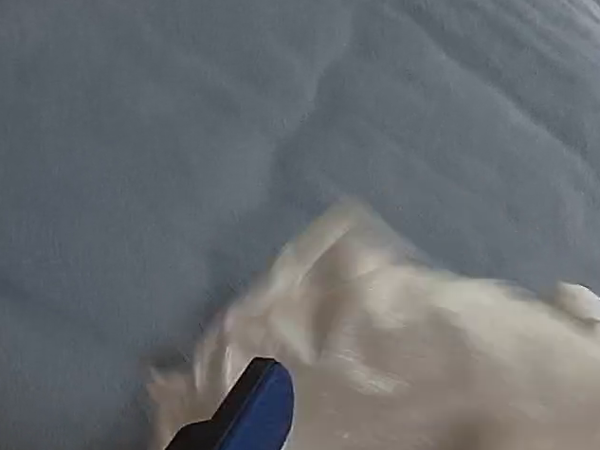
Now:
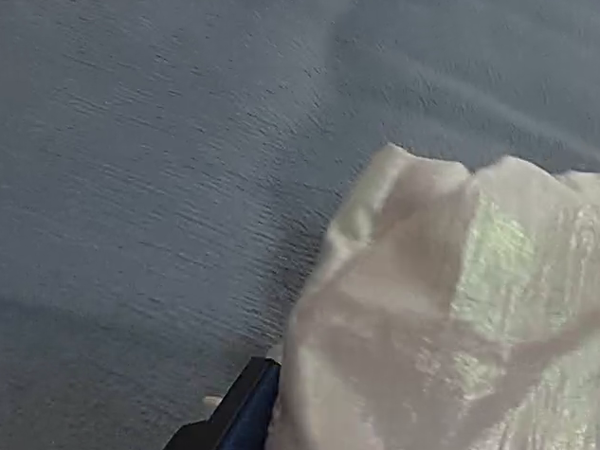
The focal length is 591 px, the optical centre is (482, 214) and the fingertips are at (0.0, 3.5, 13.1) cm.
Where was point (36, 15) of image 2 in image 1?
[62, 72]
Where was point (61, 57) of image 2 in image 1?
[80, 113]
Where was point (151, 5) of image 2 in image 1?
[147, 90]
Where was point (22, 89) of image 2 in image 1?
[50, 128]
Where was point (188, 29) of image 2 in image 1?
[171, 118]
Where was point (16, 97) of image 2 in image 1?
[46, 133]
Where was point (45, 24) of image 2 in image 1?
[68, 81]
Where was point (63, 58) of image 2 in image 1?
[81, 114]
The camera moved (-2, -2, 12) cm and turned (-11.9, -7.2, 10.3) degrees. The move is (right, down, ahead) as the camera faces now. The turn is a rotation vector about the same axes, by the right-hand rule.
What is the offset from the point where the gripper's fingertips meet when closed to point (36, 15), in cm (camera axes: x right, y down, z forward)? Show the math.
Same point in image 1: (62, 72)
Lens distortion: too large to triangulate
Estimated depth ≈ 19.0 cm
Right of the camera ≈ -19.3 cm
Down from the camera ≈ -8.6 cm
From the fingertips = (right, down, depth) - fingertips = (-19.3, -8.6, 19.0) - (0.0, 3.5, 13.1) = (-19.3, -12.1, 5.9) cm
Is that point where the fingertips would close? no
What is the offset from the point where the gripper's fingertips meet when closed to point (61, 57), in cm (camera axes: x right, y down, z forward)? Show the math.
Same point in image 1: (80, 113)
Lens distortion: too large to triangulate
Estimated depth ≈ 19.0 cm
Right of the camera ≈ -17.2 cm
Down from the camera ≈ -6.4 cm
From the fingertips = (right, down, depth) - fingertips = (-17.2, -6.4, 19.0) - (0.0, 3.5, 13.1) = (-17.2, -9.9, 5.9) cm
Is that point where the fingertips would close? no
